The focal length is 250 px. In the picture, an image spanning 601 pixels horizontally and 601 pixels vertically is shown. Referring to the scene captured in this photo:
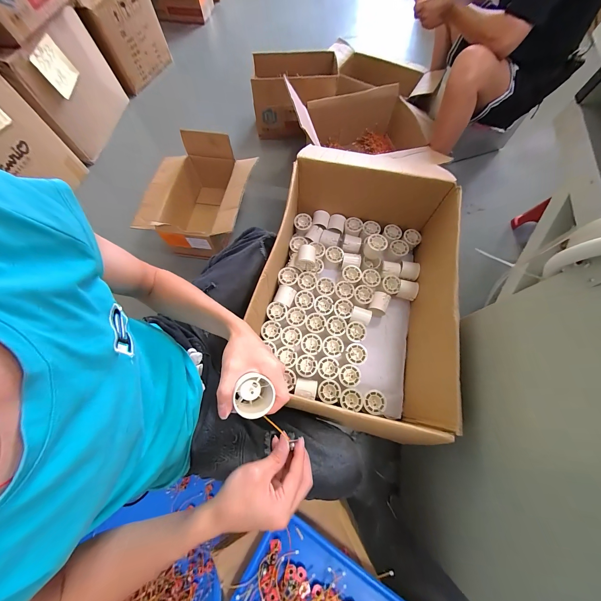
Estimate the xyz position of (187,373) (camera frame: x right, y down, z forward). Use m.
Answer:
(-0.220, 0.142, 0.490)

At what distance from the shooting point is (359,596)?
0.434m

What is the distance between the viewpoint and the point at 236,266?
0.641 meters

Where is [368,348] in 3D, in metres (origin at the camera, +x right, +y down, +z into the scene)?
(0.191, 0.135, 0.711)

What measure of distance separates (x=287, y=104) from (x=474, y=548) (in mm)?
1640

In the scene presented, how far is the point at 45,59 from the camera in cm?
98.0

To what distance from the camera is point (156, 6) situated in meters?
1.658

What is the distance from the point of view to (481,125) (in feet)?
3.592

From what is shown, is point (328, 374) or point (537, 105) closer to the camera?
point (328, 374)

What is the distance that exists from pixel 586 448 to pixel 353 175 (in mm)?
828

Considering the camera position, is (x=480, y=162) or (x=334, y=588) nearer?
(x=334, y=588)

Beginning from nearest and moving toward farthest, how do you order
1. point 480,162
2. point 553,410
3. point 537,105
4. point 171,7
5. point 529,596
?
point 529,596, point 553,410, point 537,105, point 480,162, point 171,7

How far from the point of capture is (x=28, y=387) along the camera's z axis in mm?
178

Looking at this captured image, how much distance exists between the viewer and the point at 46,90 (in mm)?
1019

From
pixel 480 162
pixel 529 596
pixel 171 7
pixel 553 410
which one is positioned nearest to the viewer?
pixel 529 596

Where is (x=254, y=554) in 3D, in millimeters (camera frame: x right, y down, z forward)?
(-83, 460, 457)

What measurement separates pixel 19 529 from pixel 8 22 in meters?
1.504

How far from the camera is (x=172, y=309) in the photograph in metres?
0.432

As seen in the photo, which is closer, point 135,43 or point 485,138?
point 485,138

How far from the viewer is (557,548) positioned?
0.502m

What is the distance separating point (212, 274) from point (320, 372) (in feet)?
1.193

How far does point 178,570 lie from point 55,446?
2.642 ft

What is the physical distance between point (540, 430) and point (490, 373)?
0.170 meters
